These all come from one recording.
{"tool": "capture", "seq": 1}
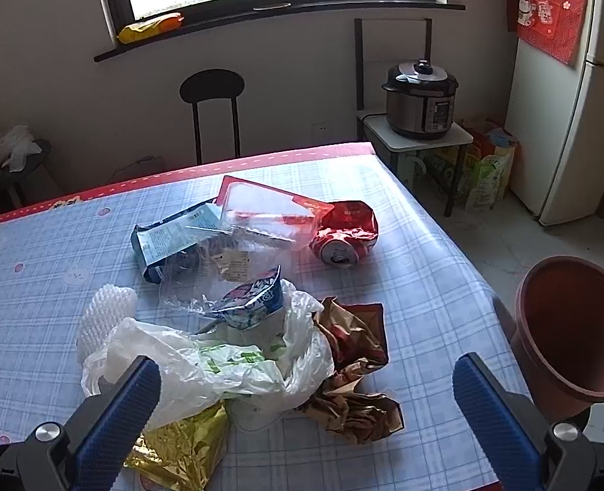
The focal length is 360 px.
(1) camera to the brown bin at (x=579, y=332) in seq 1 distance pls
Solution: 51 centimetres
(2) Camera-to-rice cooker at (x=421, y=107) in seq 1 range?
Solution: 119 centimetres
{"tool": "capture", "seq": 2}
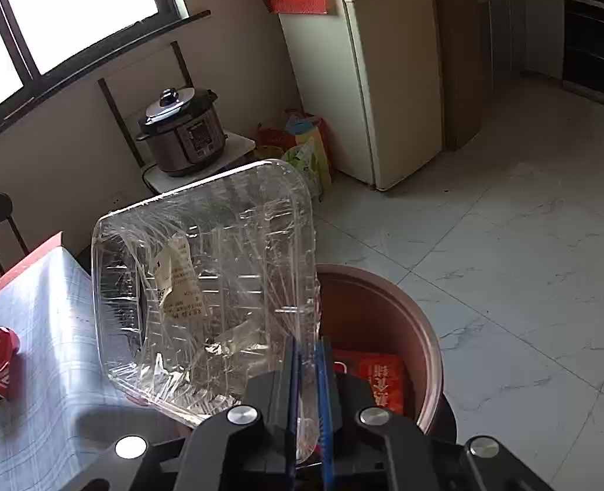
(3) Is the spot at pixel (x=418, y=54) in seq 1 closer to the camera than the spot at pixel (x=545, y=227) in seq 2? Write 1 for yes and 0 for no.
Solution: 0
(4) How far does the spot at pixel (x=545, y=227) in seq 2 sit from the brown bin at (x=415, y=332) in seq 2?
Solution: 126 centimetres
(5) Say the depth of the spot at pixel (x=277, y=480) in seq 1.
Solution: 30 centimetres
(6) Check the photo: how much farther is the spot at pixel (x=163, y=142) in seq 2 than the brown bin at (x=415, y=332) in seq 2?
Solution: 78 centimetres
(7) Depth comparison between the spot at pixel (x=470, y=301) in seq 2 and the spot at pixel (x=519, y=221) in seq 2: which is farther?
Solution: the spot at pixel (x=519, y=221) in seq 2
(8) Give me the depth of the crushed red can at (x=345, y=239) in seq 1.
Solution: 45 centimetres
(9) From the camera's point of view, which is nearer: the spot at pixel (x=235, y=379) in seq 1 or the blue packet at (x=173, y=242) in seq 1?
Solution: the spot at pixel (x=235, y=379) in seq 1
